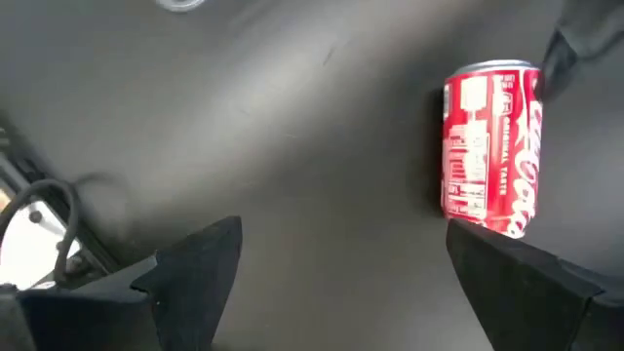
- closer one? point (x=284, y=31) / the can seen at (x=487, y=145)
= can seen at (x=487, y=145)
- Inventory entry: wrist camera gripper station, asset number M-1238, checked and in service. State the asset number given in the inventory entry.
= M-1238
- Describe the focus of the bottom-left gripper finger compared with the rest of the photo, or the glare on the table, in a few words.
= Soft, pale glare on the dark surface
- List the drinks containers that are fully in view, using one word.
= Can
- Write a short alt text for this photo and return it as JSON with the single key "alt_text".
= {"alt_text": "A red Coca-Cola can on a dark grey surface, seen between two black gripper fingers"}
